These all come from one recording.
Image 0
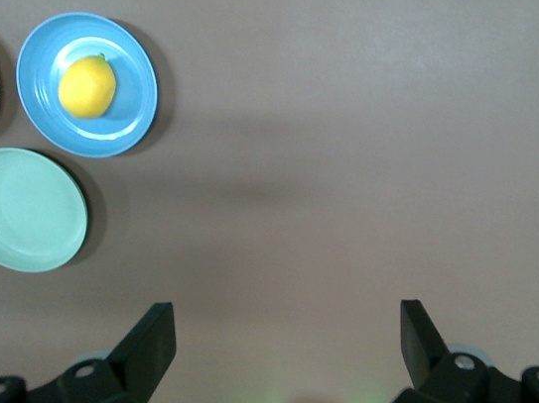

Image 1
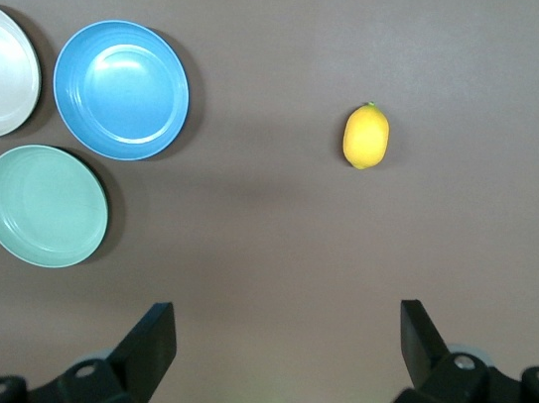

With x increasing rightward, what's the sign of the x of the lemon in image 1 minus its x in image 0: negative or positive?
positive
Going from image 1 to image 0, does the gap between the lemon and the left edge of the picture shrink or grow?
shrink
